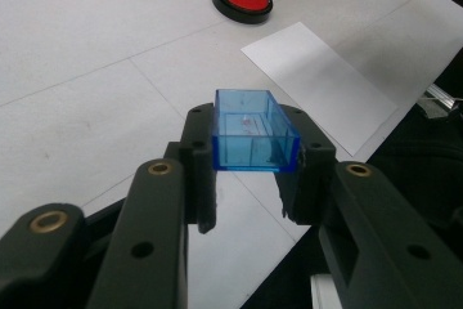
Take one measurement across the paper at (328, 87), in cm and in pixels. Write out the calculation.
Physical size: about 14.7 cm
Opposite edges: (271, 35), (374, 130)
Size in pixels = sqrt((374 - 271)^2 + (130 - 35)^2) = 140 px
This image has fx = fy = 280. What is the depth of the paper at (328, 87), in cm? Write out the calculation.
Distance from the camera = focal length * physical size / size in pixels = 280 * 14.7 / 140 = 29.4 cm
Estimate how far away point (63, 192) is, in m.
0.170
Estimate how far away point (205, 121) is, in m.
0.100
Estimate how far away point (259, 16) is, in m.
0.299
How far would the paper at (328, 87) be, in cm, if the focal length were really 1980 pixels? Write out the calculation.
Distance from the camera = focal length * physical size / size in pixels = 1980 * 14.7 / 140 = 207.9 cm
